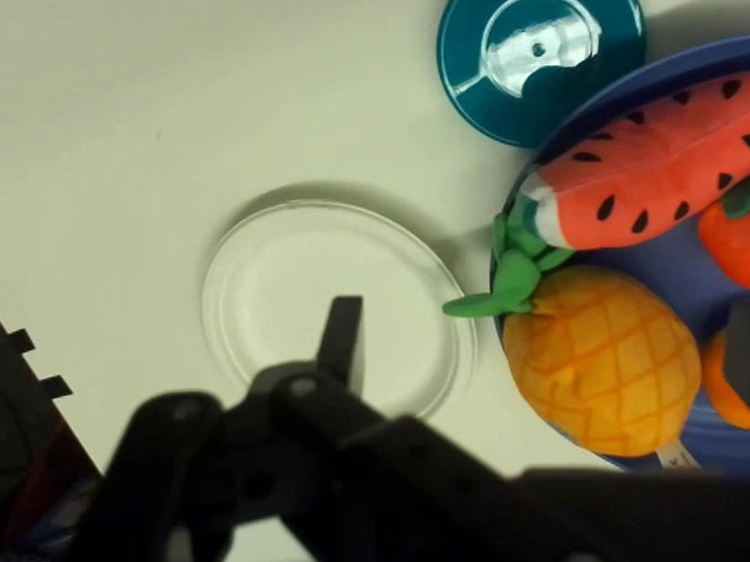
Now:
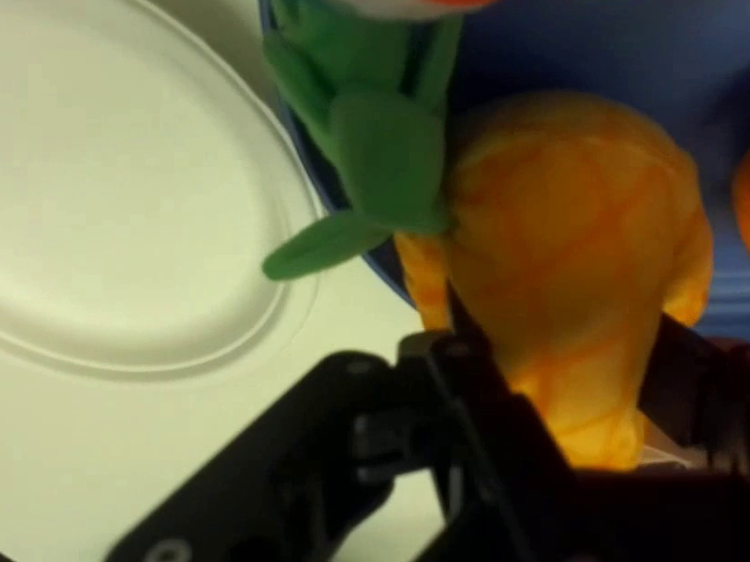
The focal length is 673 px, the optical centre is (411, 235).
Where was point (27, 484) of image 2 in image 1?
hidden
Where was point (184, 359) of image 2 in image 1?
hidden
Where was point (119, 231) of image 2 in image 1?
hidden
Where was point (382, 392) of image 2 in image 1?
on the gripper
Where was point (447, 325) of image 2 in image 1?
on the gripper
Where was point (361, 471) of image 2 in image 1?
on the gripper
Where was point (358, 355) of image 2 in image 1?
on the gripper
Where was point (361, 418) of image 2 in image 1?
on the gripper
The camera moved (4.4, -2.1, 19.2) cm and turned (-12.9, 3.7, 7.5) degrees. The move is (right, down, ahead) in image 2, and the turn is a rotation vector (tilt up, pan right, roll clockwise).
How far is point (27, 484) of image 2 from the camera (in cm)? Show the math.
Match in image 1: hidden, so can't triangulate
Depth ≈ 37.1 cm
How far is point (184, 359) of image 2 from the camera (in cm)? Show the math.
Match in image 1: hidden, so can't triangulate
Depth ≈ 28.2 cm
